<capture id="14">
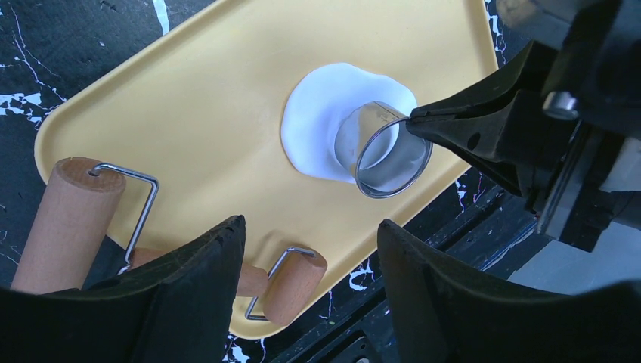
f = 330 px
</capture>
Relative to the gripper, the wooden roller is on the left.
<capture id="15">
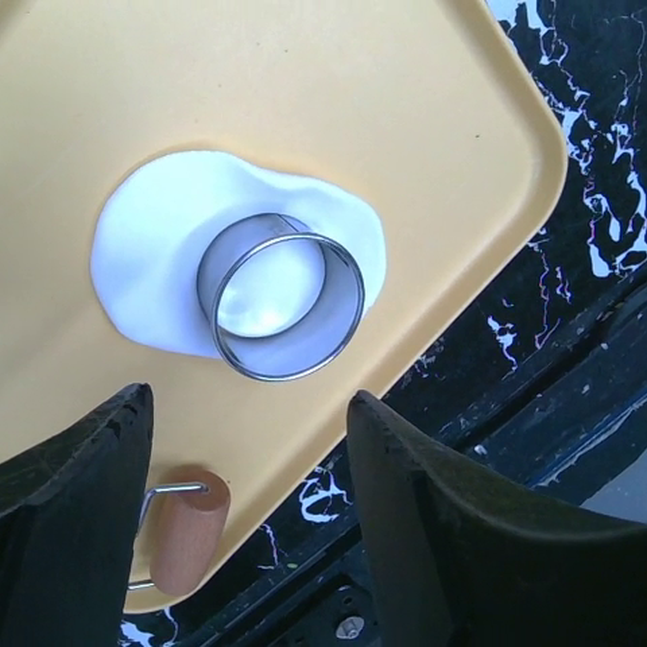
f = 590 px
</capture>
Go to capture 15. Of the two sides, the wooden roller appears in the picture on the left.
